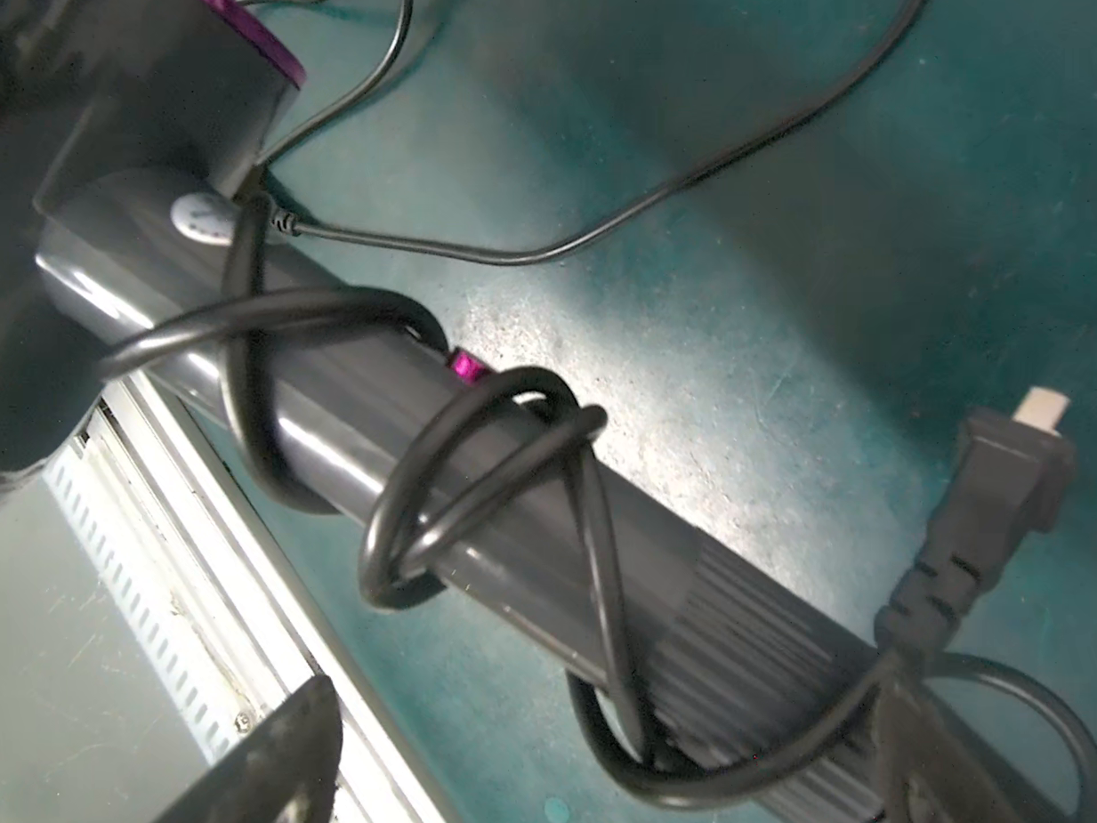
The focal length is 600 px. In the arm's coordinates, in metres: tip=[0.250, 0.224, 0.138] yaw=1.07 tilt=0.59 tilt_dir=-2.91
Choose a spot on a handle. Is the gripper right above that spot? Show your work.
Handle: pixel (649, 590)
Where the gripper would land: (616, 692)
Error right in the image ≈ 0.004 m
Error up in the image ≈ 0.015 m
Image right, in the arm's axes = (cos(yaw), sin(yaw)) = (cos(1.07), sin(1.07)) = (0.480, 0.877)
Image up, in the arm's axes = (-sin(yaw), cos(yaw)) = (-0.877, 0.480)
Move = error right × image right + error up × image up = 0.004 × (0.480, 0.877) + 0.015 × (-0.877, 0.480) = (-0.011, 0.011) m
New position = tip + move = (0.250, 0.224) + (-0.011, 0.011) = (0.239, 0.235) m
Length of the move = √((-0.011)² + 0.011²) = 0.016 m
Lined up (within 0.02 m)? 0.016 < 0.02, so yes
